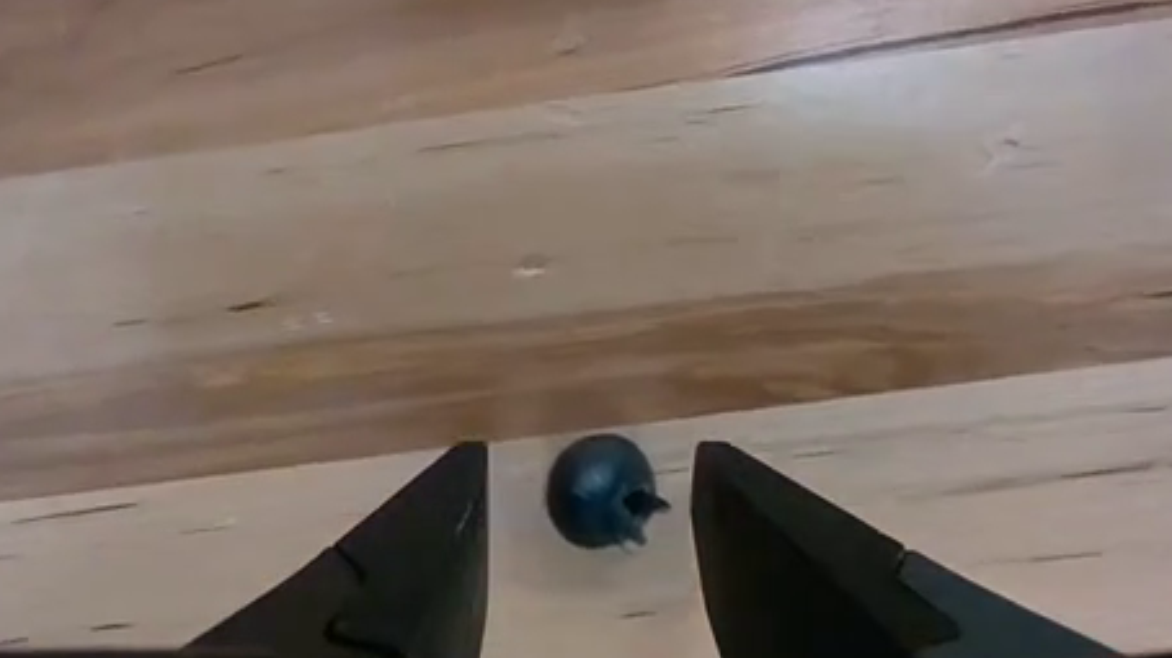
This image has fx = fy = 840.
A gripper closing on the small dark round toy berry needs an opening of about 1.5 centimeters.
The z-distance from the camera to the small dark round toy berry is 11.4 centimeters.
